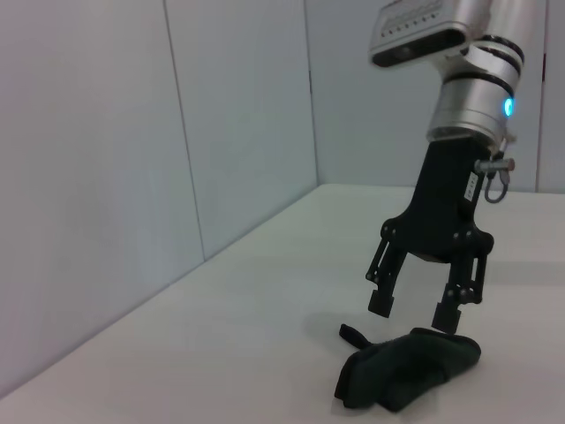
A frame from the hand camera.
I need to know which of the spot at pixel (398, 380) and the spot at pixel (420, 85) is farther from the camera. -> spot at pixel (420, 85)
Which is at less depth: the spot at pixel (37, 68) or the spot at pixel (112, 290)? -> spot at pixel (37, 68)
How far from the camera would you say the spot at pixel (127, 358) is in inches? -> 21.4
